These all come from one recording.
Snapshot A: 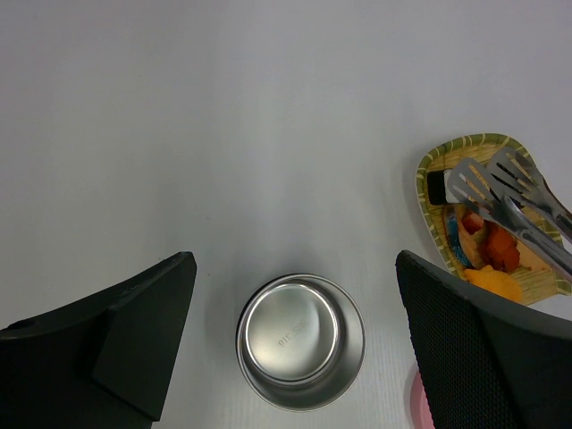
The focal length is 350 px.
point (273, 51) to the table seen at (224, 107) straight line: 0.099 meters
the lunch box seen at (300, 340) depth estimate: 0.361 meters
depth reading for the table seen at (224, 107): 0.407 meters
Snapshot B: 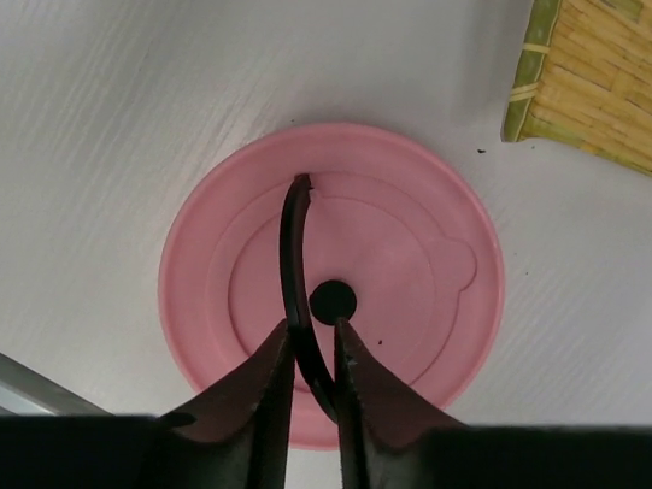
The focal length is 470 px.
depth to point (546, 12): 0.132 meters
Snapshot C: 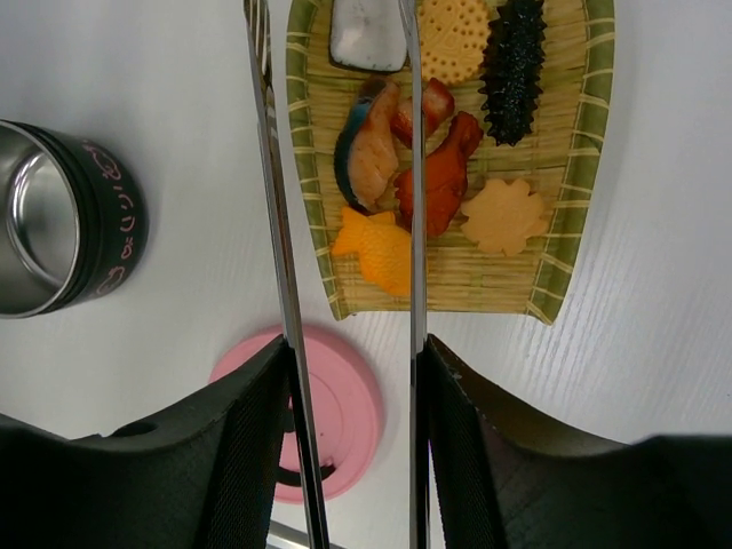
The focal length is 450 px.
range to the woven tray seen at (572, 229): 0.232 meters
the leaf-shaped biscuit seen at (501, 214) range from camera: 0.238 meters
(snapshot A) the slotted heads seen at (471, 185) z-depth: 0.376 meters
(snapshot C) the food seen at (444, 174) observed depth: 0.236 meters
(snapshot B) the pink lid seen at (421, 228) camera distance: 0.162 meters
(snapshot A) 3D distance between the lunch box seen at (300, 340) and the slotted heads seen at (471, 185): 0.247 meters
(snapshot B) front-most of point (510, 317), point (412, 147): point (412, 147)
